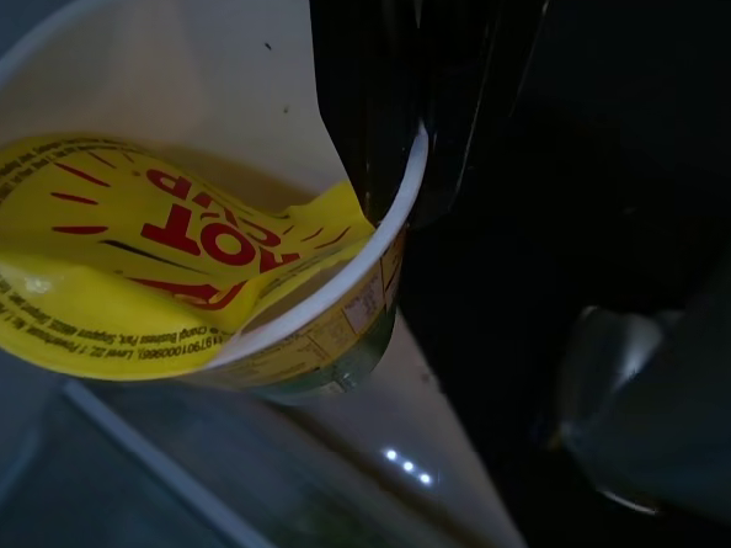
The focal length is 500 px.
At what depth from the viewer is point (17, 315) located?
0.069m

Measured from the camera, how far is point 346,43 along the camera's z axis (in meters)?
0.063

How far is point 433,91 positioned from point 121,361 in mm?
57

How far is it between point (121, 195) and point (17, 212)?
0.075 ft

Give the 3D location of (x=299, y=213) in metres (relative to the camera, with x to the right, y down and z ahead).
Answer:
(-0.018, -0.017, 0.136)

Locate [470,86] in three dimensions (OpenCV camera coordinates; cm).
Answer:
(1.4, -2.5, 6.7)

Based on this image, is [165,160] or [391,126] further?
[165,160]

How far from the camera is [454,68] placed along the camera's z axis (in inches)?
2.59

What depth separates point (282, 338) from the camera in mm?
71

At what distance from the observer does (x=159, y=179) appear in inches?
4.40

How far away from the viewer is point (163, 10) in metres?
0.103

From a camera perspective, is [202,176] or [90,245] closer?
[90,245]

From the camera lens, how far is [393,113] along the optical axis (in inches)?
2.75

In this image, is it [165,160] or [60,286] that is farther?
[165,160]

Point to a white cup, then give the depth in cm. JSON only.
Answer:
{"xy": [212, 225], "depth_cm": 11.5}

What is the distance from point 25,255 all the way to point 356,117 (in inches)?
2.10

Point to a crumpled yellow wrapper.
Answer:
[150, 276]

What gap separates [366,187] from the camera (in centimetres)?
8.0

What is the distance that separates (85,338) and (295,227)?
6.9 cm
